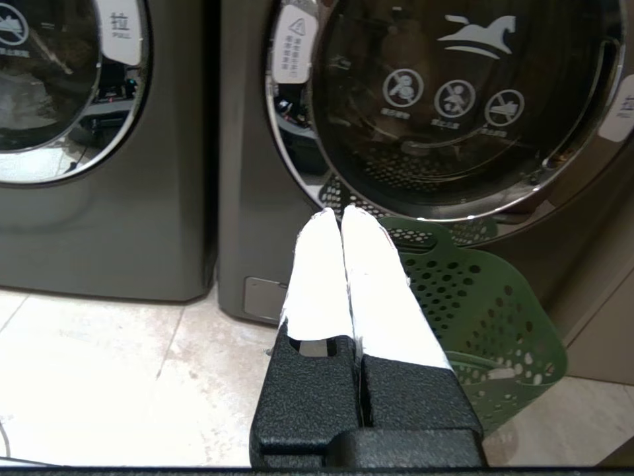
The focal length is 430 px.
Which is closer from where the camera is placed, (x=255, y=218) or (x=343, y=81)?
(x=343, y=81)

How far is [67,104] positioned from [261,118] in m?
0.303

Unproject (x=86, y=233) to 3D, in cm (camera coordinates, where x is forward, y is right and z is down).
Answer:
(78.5, -43.4, -1.0)

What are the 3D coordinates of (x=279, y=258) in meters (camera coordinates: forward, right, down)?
(0.792, -0.072, 0.037)

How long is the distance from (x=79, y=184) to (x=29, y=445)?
16.96 inches

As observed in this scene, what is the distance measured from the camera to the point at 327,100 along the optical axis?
604 millimetres

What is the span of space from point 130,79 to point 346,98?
0.316 m

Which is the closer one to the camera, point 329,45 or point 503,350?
point 329,45

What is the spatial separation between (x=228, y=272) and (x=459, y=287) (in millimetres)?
436

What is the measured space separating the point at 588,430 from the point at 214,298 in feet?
2.678

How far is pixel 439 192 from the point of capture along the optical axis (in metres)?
0.685

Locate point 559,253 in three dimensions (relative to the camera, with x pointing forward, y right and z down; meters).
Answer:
(0.768, 0.429, 0.027)

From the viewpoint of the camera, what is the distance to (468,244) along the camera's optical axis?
72.1 cm

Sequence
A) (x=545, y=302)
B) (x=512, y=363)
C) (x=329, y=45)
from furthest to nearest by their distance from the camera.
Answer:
(x=545, y=302) > (x=512, y=363) > (x=329, y=45)

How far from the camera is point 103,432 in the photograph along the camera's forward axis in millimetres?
700

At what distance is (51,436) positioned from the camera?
0.681 m

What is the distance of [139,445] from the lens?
27.28 inches

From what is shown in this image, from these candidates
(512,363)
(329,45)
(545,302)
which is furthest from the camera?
(545,302)

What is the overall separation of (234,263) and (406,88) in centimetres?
44.6

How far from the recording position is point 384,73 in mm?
581

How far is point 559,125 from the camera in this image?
24.59 inches

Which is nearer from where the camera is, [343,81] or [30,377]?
[343,81]

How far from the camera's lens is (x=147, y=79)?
618 millimetres
